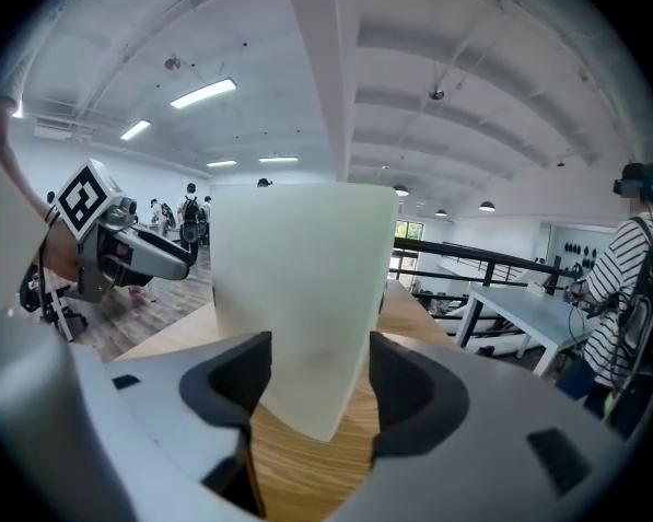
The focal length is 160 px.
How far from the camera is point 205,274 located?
255.8 cm

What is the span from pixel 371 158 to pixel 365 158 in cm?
18.4

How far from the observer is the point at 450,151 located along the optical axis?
142.65 inches

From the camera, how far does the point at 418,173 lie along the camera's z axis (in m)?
4.954

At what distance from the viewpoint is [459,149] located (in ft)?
11.097

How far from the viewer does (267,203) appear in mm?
157

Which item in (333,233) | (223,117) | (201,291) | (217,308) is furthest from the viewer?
(223,117)

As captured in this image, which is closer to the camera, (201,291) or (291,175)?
(201,291)

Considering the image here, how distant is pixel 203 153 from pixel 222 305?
7.208 meters

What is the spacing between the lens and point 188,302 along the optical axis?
162.5 cm

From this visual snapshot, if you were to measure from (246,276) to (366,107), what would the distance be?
4.255 meters

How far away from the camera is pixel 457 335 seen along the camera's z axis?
1041 millimetres

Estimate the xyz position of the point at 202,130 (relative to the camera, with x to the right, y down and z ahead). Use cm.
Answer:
(-358.5, -378.2, 326.7)

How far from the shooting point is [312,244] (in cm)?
14.6

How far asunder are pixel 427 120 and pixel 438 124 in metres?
0.294

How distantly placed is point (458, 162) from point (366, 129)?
2.965m

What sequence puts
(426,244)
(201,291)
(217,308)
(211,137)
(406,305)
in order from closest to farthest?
(217,308) < (406,305) < (426,244) < (201,291) < (211,137)

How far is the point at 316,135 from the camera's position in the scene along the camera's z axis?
13.354 ft

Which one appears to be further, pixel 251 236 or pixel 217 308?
pixel 217 308

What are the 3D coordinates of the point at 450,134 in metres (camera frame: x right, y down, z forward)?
(3.120, -3.111, 2.906)

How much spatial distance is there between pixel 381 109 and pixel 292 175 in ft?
11.366

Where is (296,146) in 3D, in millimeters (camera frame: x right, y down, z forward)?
(-930, -3700, 4577)

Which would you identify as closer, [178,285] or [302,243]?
[302,243]
